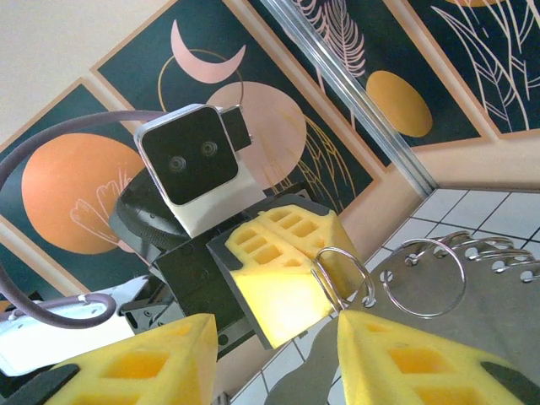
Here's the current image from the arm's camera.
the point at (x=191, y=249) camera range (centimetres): 17
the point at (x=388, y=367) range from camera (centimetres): 6
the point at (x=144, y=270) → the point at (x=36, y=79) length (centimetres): 45
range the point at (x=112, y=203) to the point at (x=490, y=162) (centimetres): 78
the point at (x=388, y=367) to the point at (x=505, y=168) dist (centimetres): 70
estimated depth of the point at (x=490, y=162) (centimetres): 64
